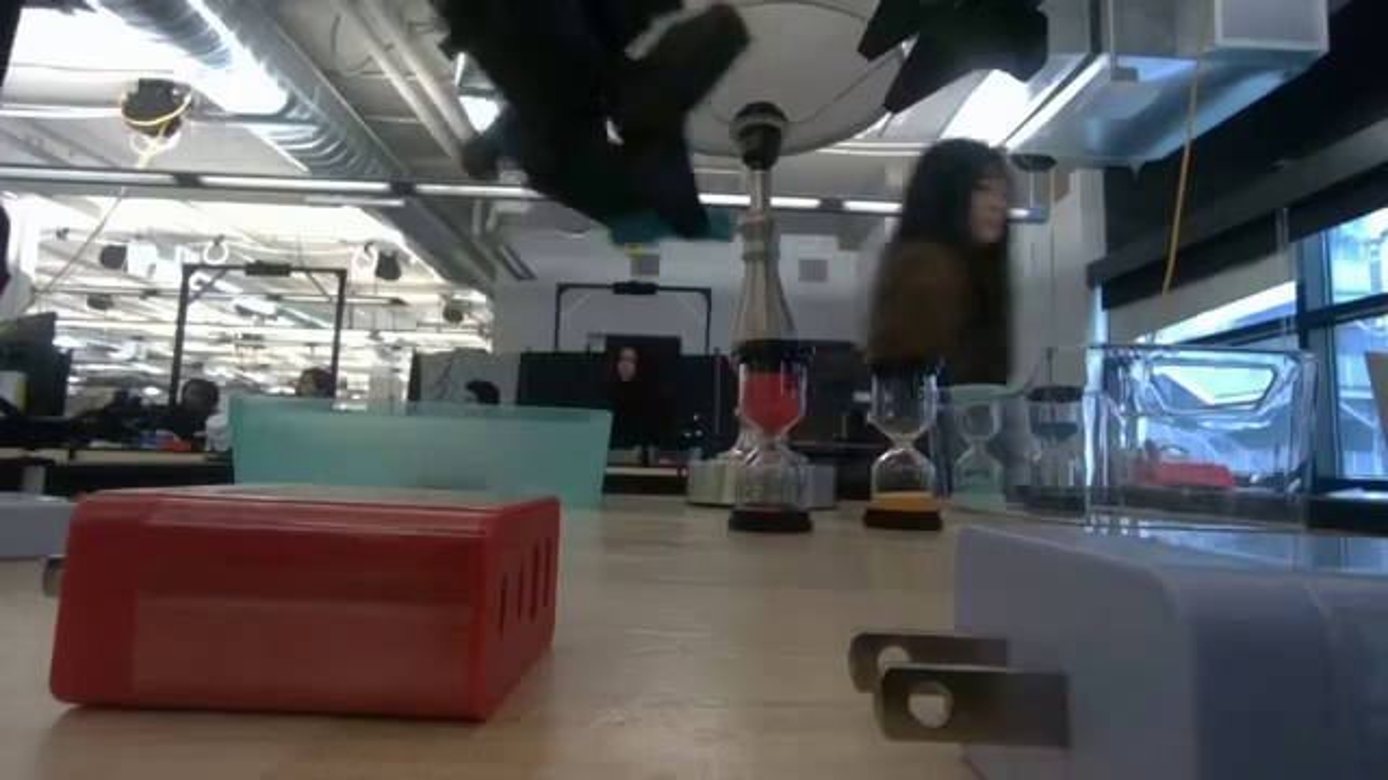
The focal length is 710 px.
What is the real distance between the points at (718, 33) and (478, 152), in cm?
15.8
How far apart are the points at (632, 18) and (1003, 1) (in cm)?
22.9
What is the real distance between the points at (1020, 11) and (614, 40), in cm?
26.1
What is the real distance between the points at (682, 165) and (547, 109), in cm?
7.1
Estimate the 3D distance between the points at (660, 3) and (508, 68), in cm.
8.8
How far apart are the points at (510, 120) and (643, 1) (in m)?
0.085
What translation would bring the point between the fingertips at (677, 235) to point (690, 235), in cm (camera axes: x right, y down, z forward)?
0.7, 0.4, -1.9
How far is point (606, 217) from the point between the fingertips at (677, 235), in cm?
4.0
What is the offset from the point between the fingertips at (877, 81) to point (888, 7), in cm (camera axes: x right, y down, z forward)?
-0.5, -2.0, -4.2
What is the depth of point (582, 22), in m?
0.312
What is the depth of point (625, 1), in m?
0.328
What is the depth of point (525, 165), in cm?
37.6
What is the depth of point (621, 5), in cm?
32.4
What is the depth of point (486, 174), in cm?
38.4
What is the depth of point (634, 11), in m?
0.336
